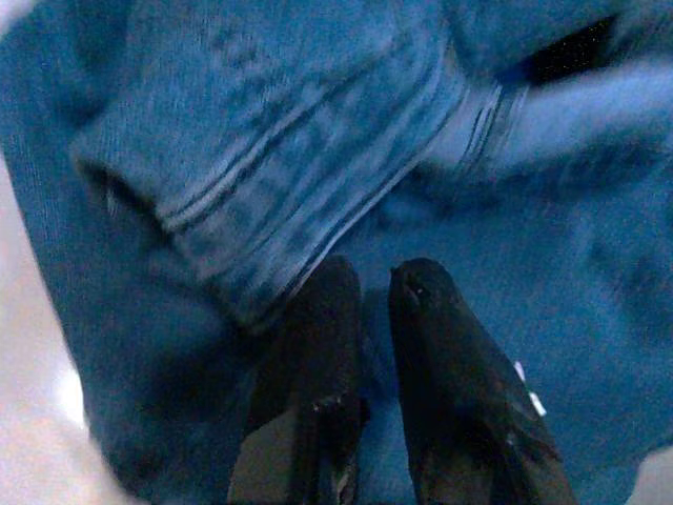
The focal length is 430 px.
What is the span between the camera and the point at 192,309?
0.320ft

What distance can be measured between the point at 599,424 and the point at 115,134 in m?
0.126

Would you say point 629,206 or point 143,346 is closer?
point 143,346

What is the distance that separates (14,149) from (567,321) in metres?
0.146

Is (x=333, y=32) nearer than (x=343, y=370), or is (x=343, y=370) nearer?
(x=343, y=370)

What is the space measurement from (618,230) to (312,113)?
3.57 inches

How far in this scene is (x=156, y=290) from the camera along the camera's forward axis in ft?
0.322

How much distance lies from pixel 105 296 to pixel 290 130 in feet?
0.190

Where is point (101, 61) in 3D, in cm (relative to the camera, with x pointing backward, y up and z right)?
(-10.7, 4.8, -6.0)

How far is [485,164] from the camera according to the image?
11.1cm

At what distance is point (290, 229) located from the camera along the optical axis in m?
0.097

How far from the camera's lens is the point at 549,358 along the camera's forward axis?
10.5cm

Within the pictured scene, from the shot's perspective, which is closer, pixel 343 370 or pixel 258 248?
pixel 343 370

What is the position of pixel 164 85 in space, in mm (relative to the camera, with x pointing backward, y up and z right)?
(-80, 31, -33)

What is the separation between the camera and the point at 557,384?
0.104 meters

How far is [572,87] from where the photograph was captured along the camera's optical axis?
111 millimetres

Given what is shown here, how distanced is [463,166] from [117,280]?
0.089m

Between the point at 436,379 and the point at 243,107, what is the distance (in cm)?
6.2

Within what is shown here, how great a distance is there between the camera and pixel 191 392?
0.097 m

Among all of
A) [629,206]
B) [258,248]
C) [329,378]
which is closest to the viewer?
[329,378]

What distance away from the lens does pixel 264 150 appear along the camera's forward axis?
0.288 feet

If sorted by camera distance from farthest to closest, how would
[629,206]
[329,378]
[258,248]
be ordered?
[629,206] → [258,248] → [329,378]

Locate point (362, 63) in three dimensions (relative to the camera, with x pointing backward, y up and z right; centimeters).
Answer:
(-9.7, 4.3, 0.5)
